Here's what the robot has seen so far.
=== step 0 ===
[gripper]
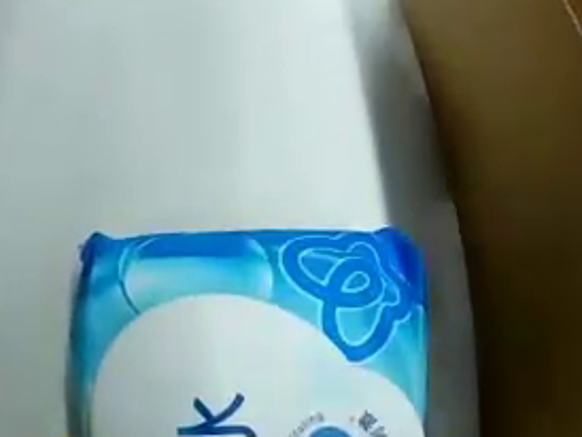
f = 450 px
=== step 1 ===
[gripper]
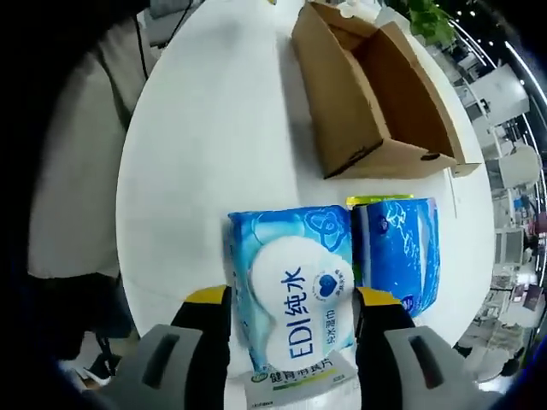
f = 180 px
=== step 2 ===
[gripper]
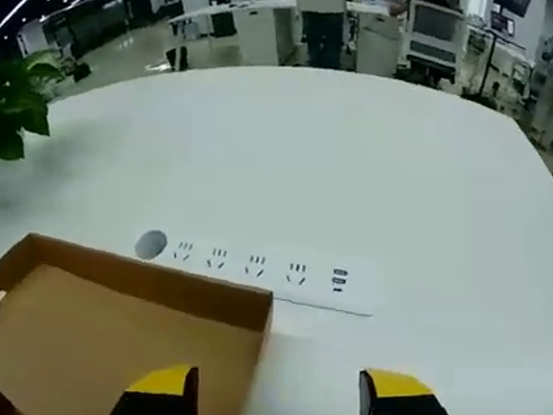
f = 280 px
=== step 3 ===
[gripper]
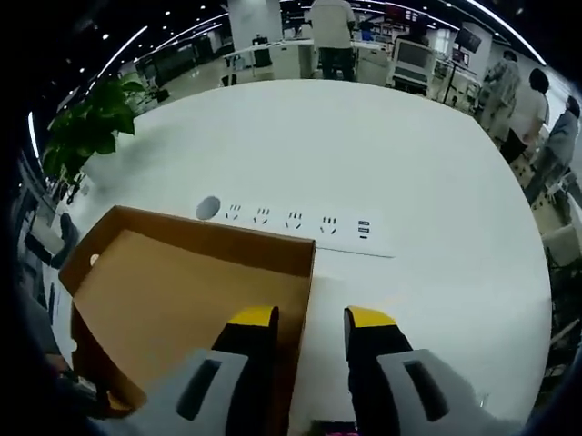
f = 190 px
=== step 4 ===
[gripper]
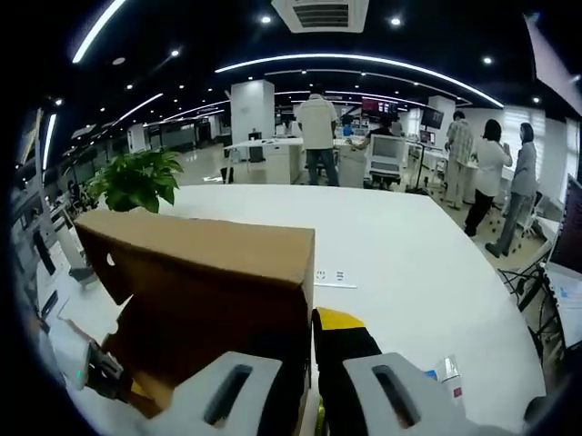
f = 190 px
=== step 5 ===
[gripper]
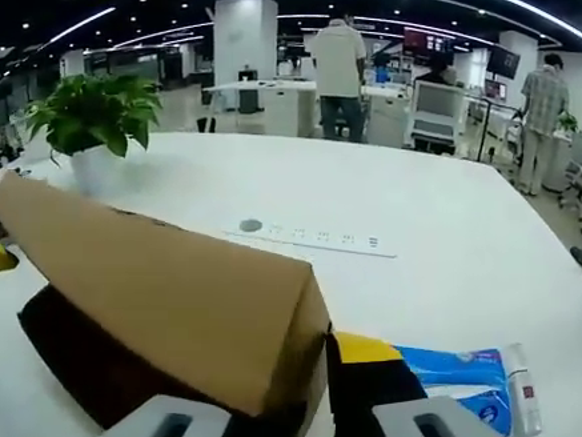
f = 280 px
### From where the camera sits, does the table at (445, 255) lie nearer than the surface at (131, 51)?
yes

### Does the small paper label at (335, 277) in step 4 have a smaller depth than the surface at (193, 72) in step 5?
yes

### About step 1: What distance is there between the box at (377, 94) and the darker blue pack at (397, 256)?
roughly 26.6 cm

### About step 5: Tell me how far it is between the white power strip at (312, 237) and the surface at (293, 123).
roughly 278.7 cm

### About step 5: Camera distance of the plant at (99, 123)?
roughly 49.3 cm

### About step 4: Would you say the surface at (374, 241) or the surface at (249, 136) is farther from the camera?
the surface at (249, 136)

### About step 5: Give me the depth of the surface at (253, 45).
roughly 470.7 cm

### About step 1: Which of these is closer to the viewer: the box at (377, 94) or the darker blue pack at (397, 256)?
the darker blue pack

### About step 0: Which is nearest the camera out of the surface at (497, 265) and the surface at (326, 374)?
the surface at (326, 374)

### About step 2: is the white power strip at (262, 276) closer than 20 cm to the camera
no

